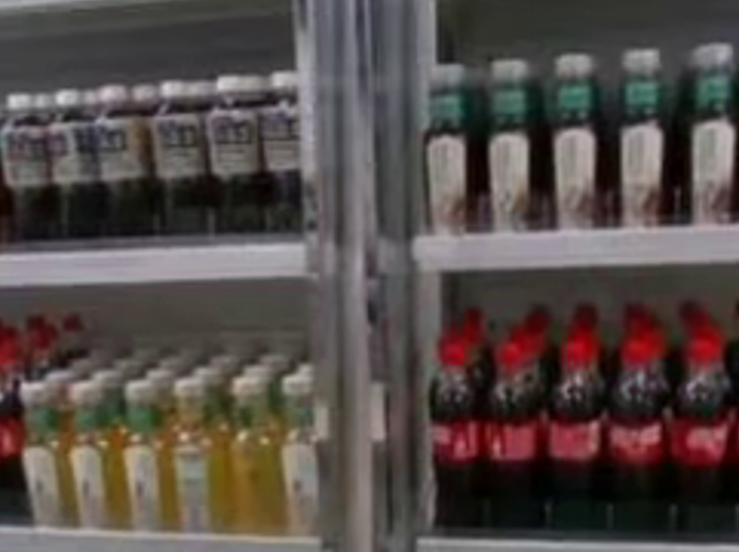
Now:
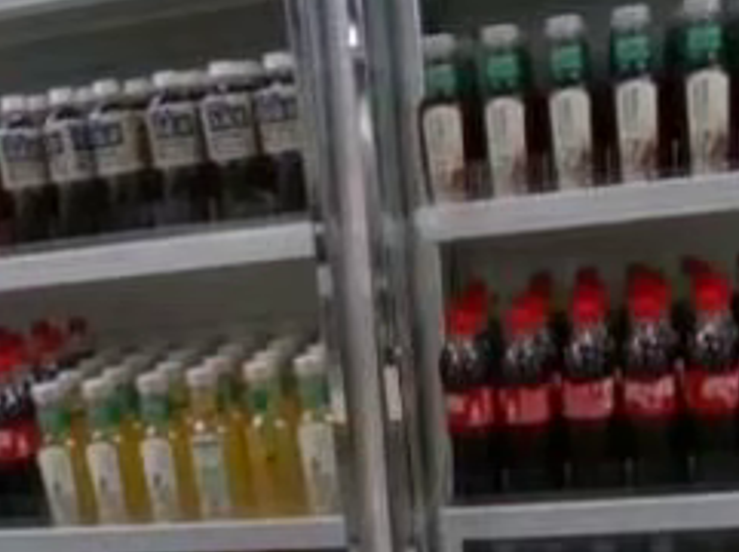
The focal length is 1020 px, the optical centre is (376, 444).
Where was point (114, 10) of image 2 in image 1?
[130, 14]
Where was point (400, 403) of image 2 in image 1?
[385, 429]
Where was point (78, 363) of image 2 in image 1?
[70, 363]
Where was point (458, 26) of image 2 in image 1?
[470, 57]
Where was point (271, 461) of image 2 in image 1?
[253, 478]
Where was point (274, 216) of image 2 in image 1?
[271, 233]
